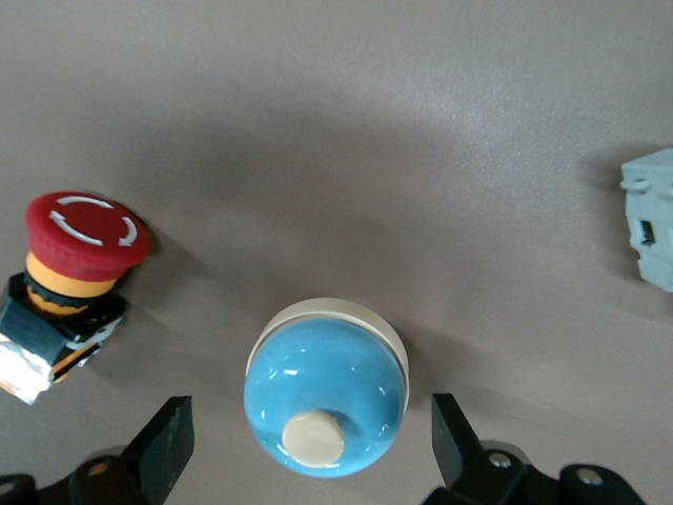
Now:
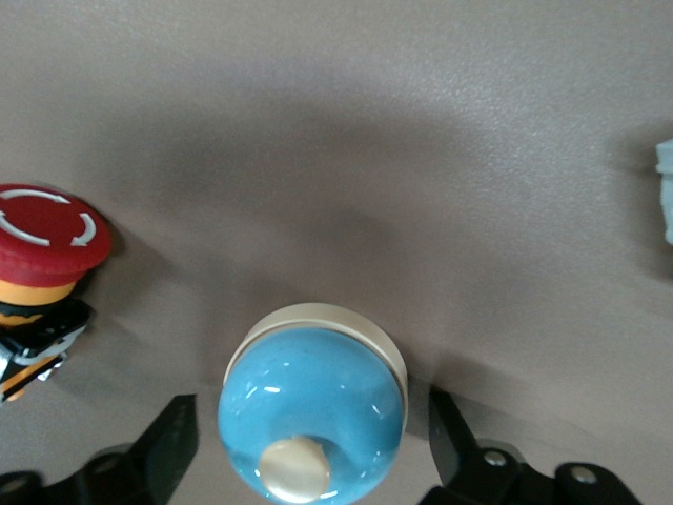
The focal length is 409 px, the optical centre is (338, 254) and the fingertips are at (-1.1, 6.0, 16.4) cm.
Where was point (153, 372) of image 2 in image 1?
[180, 359]
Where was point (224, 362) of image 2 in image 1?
[247, 349]
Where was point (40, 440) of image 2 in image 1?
[75, 421]
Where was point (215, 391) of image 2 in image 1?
[235, 377]
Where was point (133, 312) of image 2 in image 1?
[163, 306]
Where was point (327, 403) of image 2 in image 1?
[340, 383]
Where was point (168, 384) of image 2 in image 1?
[194, 370]
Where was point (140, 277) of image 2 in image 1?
[171, 274]
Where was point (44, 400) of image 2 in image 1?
[81, 384]
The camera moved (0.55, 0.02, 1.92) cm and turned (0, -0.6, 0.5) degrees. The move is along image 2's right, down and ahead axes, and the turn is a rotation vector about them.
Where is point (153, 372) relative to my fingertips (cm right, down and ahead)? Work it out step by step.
Match in image 1: (180, 359)
Lens distortion: small
Without the rotation = (180, 359) rotated by (0, 0.6, -0.5) degrees = (186, 360)
Parallax in x = 186 - 153 = 33 px
Pixels from centre = 186 - 338 = -152 px
Depth = (focal length * move right - pixels from centre * move ahead) / parallax = (409 * 0.55 - (-152) * 1.92) / 33 = (224.95 - (-291.84)) / 33 = 516.79 / 33 = 15.7 cm
Right of the camera = (x - centre x) * depth / focal length = (153 - 338) * 15.7 / 409 = -7.1 cm
Down from the camera = (y - centre y) * depth / focal length = (372 - 254) * 15.7 / 409 = 4.5 cm
From the fingertips = (right, down, depth) - fingertips = (-7.1, 4.5, 15.7) - (-1.1, 6.0, 16.4) = (-6.0, -1.5, -0.7) cm
Between the fingers? no
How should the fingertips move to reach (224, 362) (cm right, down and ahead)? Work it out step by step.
Match in image 1: (247, 349)
Lens distortion: small
Without the rotation = (247, 349) rotated by (0, 0.6, -0.5) degrees = (252, 350)
Parallax in x = 252 - 224 = 28 px
Pixels from centre = 252 - 338 = -86 px
Depth = (focal length * move right - pixels from centre * move ahead) / parallax = (409 * 0.55 - (-86) * 1.92) / 28 = (224.95 - (-165.12)) / 28 = 390.07 / 28 = 13.9 cm
Right of the camera = (x - centre x) * depth / focal length = (224 - 338) * 13.9 / 409 = -3.9 cm
Down from the camera = (y - centre y) * depth / focal length = (362 - 254) * 13.9 / 409 = 3.7 cm
From the fingertips = (right, down, depth) - fingertips = (-3.9, 3.7, 13.9) - (-1.1, 6.0, 16.4) = (-2.8, -2.3, -2.5) cm
Between the fingers? no
